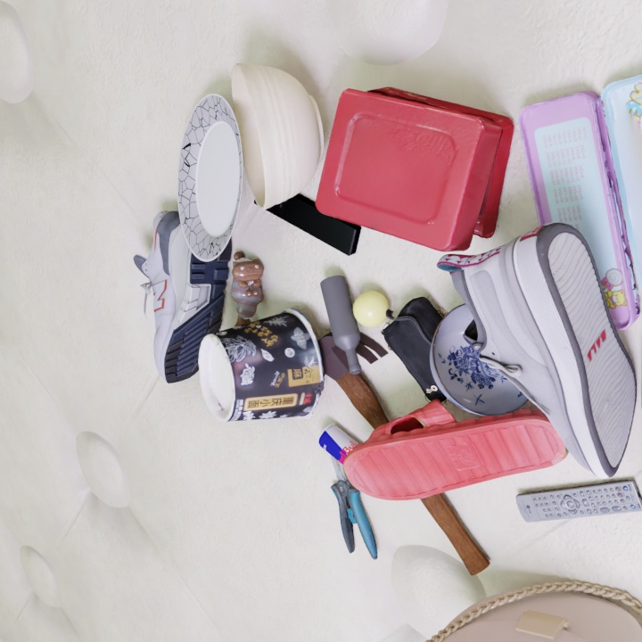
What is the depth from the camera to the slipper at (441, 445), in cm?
86.2
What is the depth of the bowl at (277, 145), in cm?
86.1
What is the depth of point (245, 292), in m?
1.004
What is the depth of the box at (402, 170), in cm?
77.0
